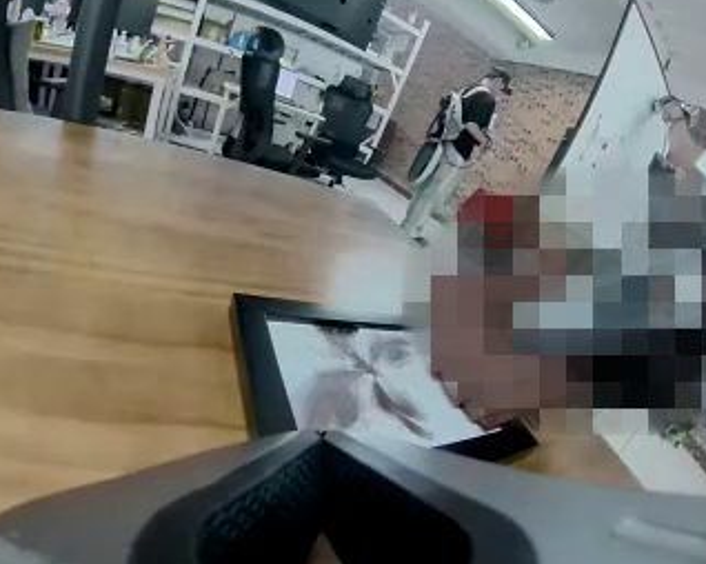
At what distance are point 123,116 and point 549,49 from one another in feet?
14.903

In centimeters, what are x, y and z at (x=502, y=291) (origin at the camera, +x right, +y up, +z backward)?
(7.8, -0.6, -17.1)

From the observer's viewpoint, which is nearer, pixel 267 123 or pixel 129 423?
pixel 129 423

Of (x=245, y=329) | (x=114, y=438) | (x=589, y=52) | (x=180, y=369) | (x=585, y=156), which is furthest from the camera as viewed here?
(x=589, y=52)

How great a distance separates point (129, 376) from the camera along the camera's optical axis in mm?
114

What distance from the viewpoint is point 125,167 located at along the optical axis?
273 mm

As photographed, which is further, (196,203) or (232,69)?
(232,69)

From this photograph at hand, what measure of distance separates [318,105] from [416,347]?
134.09 inches

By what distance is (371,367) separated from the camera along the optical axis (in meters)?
0.173

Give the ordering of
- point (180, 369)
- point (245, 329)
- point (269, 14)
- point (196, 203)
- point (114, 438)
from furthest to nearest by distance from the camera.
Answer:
point (269, 14), point (196, 203), point (245, 329), point (180, 369), point (114, 438)

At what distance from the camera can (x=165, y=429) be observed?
0.105 metres

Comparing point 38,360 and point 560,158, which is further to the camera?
point 560,158

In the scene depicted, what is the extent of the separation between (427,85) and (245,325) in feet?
15.794

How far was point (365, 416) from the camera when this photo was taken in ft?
0.465

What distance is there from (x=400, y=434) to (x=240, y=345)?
81 millimetres

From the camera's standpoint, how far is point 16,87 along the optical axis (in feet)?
2.286

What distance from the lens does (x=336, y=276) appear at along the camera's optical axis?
0.270 metres

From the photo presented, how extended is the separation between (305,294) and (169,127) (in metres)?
2.997

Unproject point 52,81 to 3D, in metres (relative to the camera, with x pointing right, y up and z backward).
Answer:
(-1.077, 0.735, -0.808)

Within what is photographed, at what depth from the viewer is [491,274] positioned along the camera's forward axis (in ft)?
0.578

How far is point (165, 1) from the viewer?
1.824m

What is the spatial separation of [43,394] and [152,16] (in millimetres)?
2772

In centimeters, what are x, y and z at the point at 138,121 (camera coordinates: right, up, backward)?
(-187.4, 143.5, -240.9)
